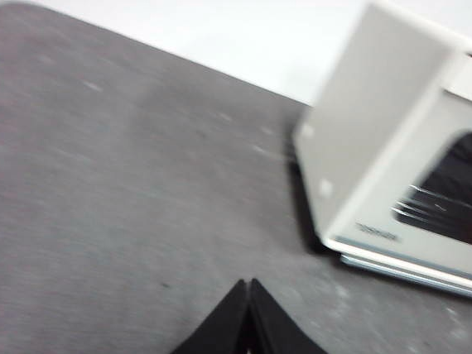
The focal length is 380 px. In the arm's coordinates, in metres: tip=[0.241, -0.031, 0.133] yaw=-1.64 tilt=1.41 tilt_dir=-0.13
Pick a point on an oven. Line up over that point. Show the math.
Oven: pixel (407, 157)
Spot straight below the gripper: below the picture
Gap right in the picture: about 0.119 m
Gap up in the picture: about 0.165 m
Picture right, in the arm's axes = (cos(yaw), sin(yaw)) = (cos(-1.64), sin(-1.64)) = (-0.069, -0.998)
Picture up, in the arm's axes = (-sin(yaw), cos(yaw)) = (0.998, -0.069)
Move = gap right * picture right + gap up * picture up = 0.119 * (-0.069, -0.998) + 0.165 * (0.998, -0.069) = (0.156, -0.130) m
Goal = tip + move = (0.241, -0.031) + (0.156, -0.130) = (0.397, -0.161) m
Length of the move = sqrt(0.156^2 + (-0.130)^2) = 0.203 m
Lined up before the move (within 0.02 m)? 0.203 >= 0.02, so no
